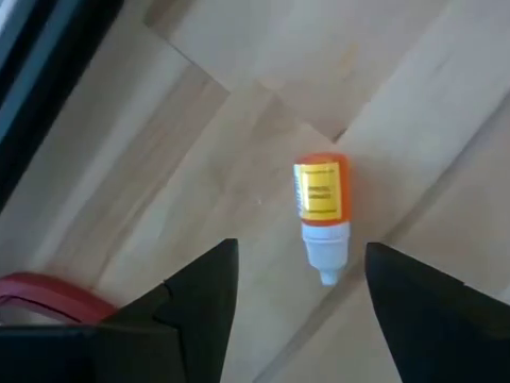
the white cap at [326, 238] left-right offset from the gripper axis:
1 centimetre right
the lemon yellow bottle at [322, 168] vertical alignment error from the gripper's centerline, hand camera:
2 centimetres up
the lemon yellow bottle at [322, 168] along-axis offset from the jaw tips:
2 centimetres
